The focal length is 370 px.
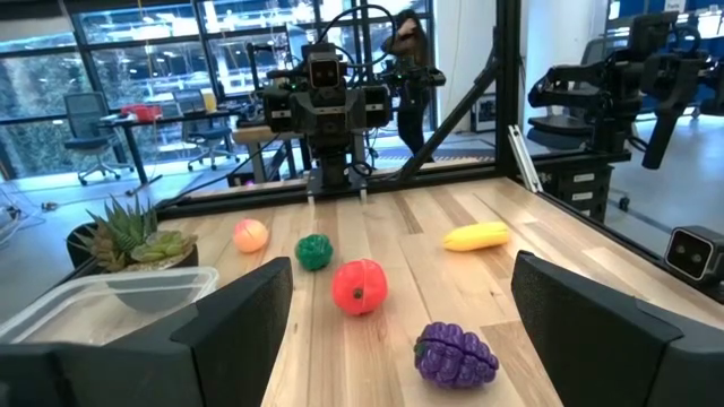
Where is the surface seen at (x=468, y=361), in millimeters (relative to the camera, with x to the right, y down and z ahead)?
(78, 116, 276)

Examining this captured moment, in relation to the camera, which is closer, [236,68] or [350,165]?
[350,165]

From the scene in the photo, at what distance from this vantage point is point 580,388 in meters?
0.076

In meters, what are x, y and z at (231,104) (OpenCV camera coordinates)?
(-1.447, -1.112, 3.943)

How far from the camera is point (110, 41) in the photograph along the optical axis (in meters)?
3.786

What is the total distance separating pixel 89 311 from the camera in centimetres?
38.5

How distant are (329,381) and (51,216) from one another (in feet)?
15.017

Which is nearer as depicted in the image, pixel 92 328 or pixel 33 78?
pixel 92 328

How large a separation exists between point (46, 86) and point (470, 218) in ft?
16.193

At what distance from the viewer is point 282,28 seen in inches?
155.39

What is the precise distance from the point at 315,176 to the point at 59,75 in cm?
448.5

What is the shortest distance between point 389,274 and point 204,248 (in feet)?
1.049

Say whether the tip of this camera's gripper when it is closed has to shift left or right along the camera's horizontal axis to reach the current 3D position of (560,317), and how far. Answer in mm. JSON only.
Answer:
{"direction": "right", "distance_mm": 34}

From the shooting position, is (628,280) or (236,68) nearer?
(628,280)

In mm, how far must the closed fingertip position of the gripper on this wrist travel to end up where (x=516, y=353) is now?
266

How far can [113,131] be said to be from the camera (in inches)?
152.25

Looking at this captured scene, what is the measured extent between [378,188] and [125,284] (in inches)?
19.76

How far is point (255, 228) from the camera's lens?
0.559m

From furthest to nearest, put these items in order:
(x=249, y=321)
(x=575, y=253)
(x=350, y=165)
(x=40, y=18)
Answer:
(x=40, y=18) → (x=350, y=165) → (x=575, y=253) → (x=249, y=321)

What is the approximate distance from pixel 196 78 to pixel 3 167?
7.547 ft

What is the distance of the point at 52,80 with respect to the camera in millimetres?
3807

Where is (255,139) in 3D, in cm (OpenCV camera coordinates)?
(-59.3, -36.5, 196.8)

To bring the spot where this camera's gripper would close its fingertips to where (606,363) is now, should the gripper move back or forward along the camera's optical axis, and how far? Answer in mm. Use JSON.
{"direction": "back", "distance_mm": 41}

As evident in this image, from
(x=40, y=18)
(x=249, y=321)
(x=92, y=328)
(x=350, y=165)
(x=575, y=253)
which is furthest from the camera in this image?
(x=40, y=18)

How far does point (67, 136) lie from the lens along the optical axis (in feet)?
12.924

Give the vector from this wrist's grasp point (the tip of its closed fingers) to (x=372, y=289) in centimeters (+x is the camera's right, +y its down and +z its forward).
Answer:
(-0.3, 6.5, 26.5)

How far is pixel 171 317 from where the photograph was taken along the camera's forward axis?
69 millimetres
